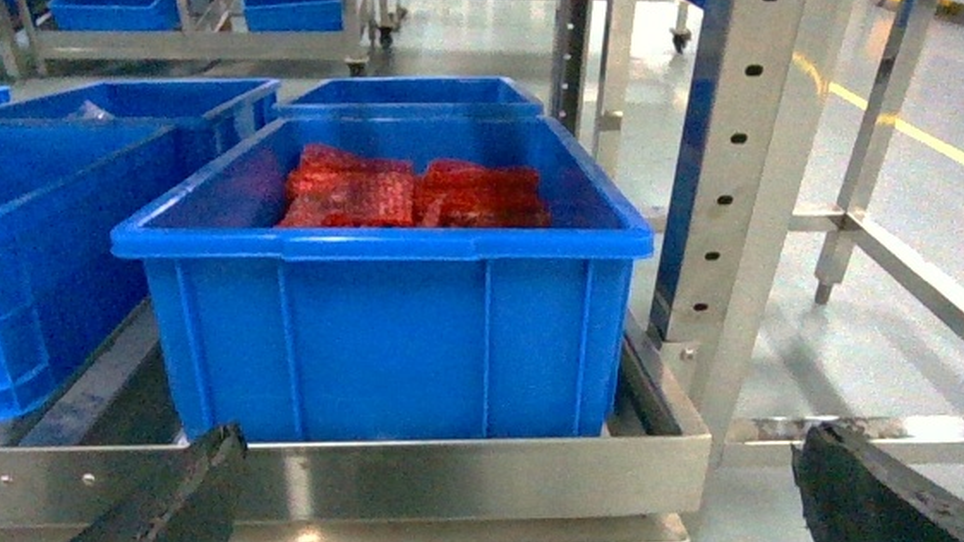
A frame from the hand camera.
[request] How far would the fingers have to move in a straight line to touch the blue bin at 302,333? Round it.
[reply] 15 in
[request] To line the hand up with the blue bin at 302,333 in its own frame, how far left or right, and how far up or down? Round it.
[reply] left: 5 in, down: 7 in
